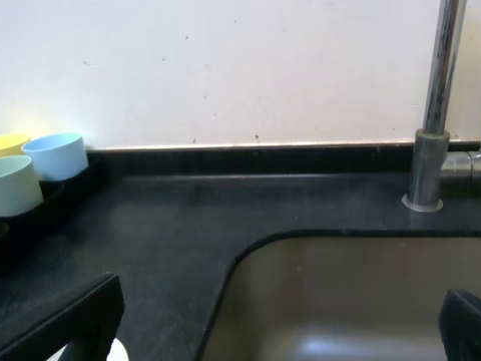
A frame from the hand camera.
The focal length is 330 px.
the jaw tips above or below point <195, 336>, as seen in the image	Above
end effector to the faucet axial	0.27 metres
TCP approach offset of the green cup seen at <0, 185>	0.25 metres
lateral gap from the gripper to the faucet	0.17 metres right
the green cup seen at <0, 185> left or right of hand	Left
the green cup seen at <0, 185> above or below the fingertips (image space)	Above
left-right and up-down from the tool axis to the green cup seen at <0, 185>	0.33 metres left / 0.10 metres down
